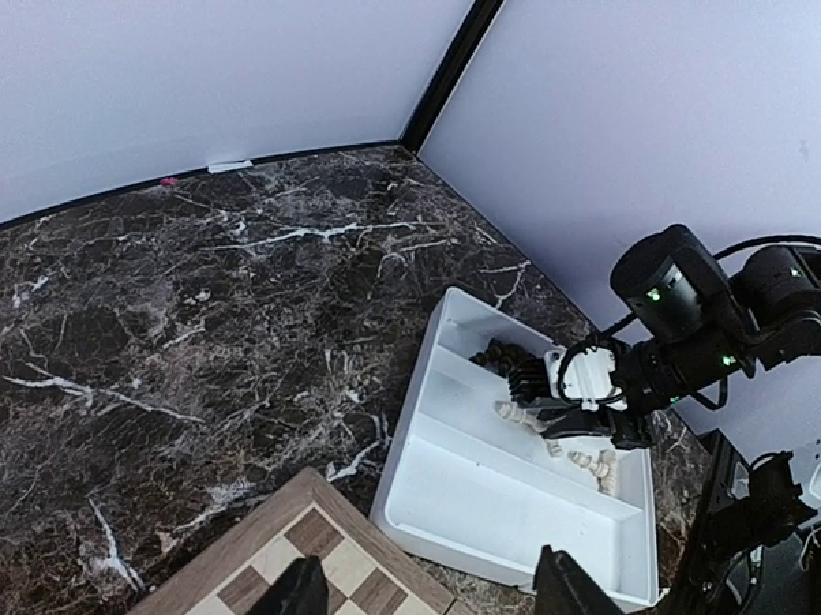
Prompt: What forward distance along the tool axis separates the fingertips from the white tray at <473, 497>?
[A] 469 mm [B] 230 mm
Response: B

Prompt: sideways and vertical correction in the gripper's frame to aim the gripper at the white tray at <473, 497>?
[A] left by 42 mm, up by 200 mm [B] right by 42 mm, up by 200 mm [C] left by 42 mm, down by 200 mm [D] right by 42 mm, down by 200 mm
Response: D

